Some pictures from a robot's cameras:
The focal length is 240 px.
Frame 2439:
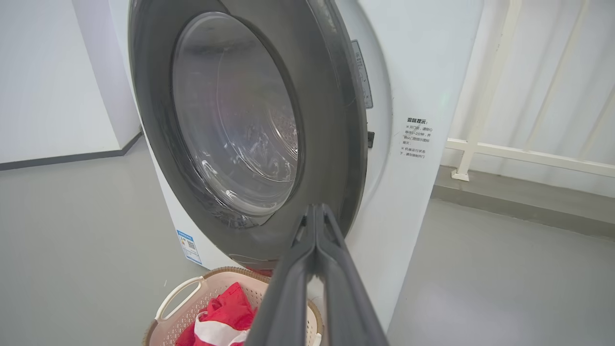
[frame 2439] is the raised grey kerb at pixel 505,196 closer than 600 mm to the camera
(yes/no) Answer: No.
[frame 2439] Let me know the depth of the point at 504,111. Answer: About 891 mm from the camera.
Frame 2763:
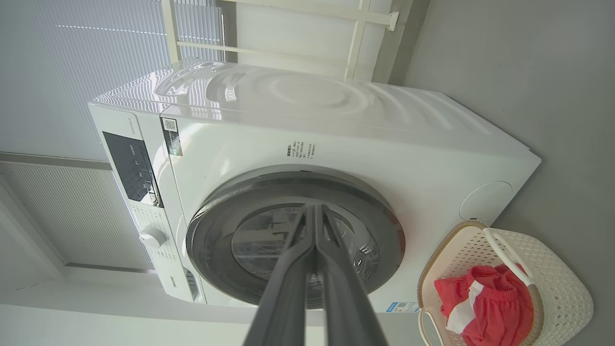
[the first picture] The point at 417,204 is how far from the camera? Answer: Depth: 292 mm.
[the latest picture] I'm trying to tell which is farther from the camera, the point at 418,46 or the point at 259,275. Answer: the point at 418,46
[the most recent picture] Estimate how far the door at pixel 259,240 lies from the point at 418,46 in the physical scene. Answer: It comes to 943 mm.
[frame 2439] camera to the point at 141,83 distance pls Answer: Close to 397 mm.
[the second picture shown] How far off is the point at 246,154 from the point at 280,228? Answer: I'd say 195 mm.
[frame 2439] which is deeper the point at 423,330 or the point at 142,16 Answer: the point at 423,330
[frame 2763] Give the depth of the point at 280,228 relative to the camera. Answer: It's 506 mm away.
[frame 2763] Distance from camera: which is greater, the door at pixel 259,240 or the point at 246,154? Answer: It's the door at pixel 259,240.
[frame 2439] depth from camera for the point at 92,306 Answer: I'd estimate 549 mm.
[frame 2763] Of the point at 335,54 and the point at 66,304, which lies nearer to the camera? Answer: The point at 335,54 is closest.
